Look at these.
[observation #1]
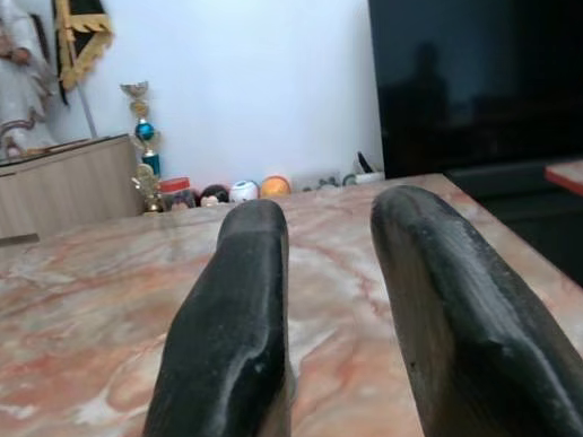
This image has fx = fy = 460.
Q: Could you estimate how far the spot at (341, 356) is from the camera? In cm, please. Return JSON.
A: {"value_cm": 37.4}
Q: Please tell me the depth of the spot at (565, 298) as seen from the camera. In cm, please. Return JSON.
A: {"value_cm": 41.5}
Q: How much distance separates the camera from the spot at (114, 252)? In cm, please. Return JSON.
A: {"value_cm": 78.5}
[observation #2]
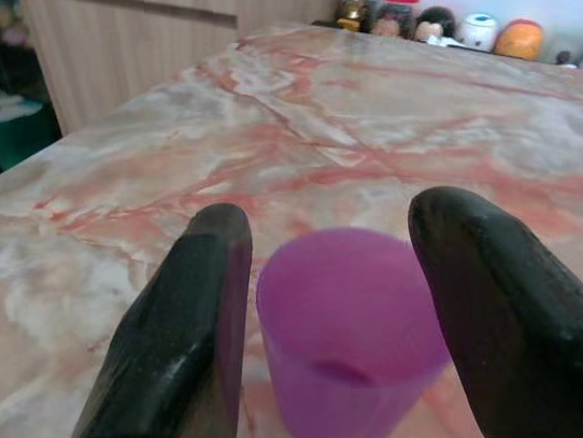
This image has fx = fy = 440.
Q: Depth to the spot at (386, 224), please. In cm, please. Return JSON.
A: {"value_cm": 32.1}
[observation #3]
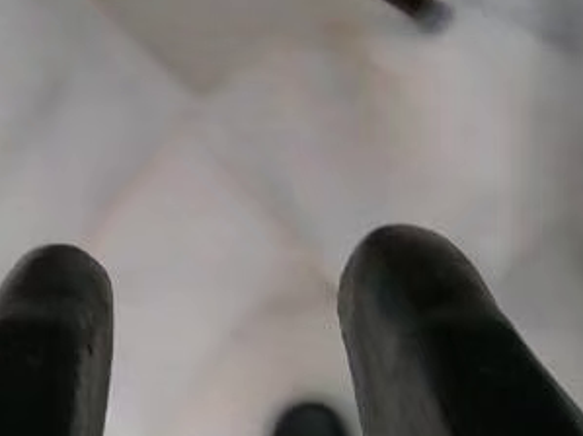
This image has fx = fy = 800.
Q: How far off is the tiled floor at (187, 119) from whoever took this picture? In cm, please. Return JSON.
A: {"value_cm": 67.1}
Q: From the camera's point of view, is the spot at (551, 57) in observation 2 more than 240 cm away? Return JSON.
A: {"value": false}
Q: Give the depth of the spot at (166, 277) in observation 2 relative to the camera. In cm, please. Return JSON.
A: {"value_cm": 6.6}
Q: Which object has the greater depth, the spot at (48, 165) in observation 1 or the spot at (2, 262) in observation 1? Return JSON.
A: {"value": "spot at (48, 165) in observation 1"}
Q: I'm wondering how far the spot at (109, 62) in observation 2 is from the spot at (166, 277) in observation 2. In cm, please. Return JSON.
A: {"value_cm": 106.5}
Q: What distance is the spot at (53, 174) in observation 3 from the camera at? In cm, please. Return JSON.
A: {"value_cm": 66.1}
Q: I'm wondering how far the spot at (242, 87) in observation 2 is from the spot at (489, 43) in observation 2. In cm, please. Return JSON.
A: {"value_cm": 86.1}
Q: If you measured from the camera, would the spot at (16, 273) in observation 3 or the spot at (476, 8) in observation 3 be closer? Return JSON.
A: {"value": "spot at (16, 273) in observation 3"}
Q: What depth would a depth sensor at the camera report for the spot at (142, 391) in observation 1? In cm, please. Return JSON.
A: {"value_cm": 36.8}
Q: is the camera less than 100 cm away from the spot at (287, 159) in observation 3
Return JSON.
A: {"value": true}
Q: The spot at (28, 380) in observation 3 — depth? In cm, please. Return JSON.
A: {"value_cm": 6.5}
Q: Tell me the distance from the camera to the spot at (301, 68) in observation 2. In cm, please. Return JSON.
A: {"value_cm": 58.3}
